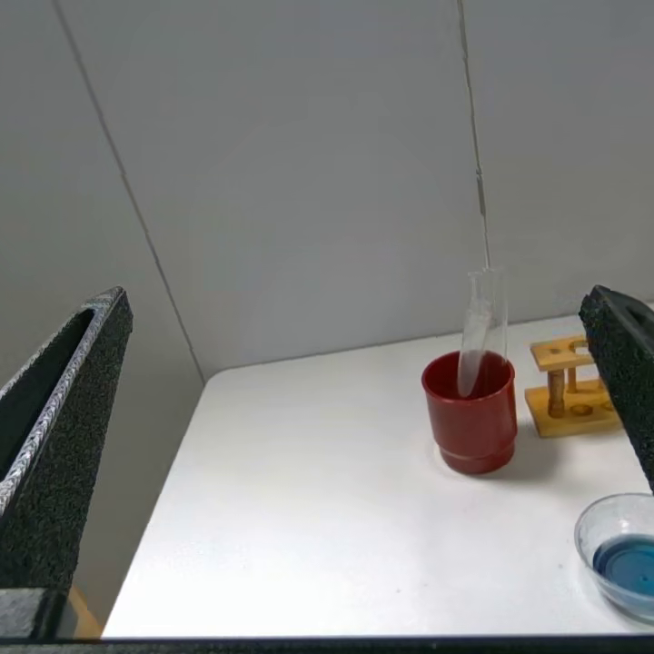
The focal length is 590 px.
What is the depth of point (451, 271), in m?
0.71
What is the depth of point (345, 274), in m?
0.73
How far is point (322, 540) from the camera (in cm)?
51.6
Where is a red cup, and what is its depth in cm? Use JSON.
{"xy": [475, 421], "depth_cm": 50.2}
